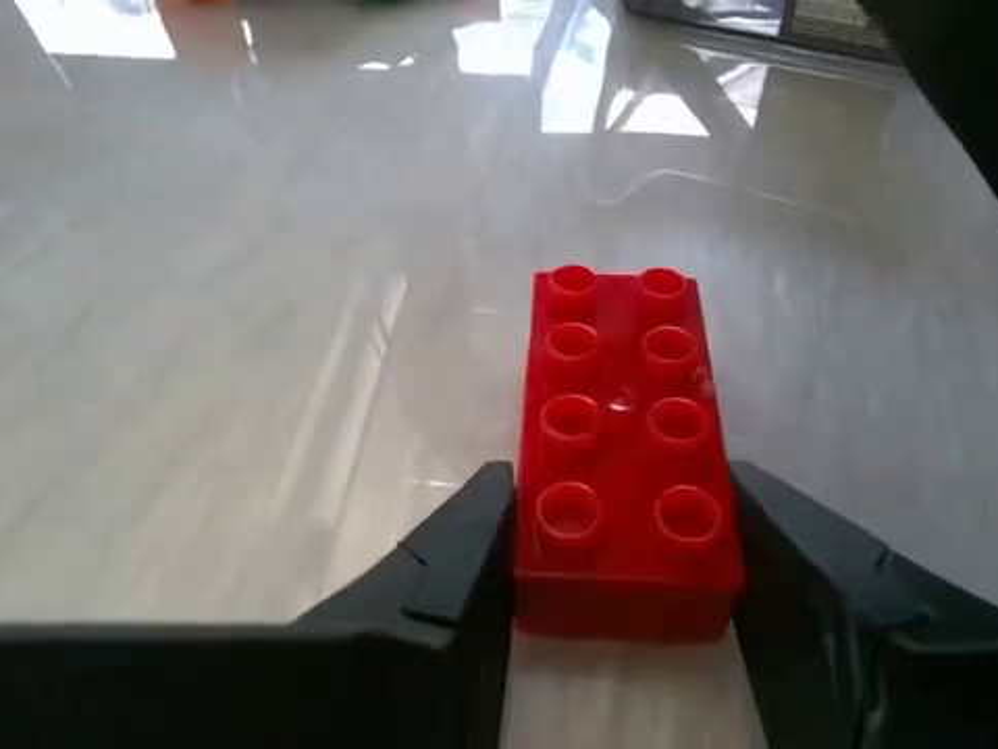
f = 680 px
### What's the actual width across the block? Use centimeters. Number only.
2.9

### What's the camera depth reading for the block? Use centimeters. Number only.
8.7

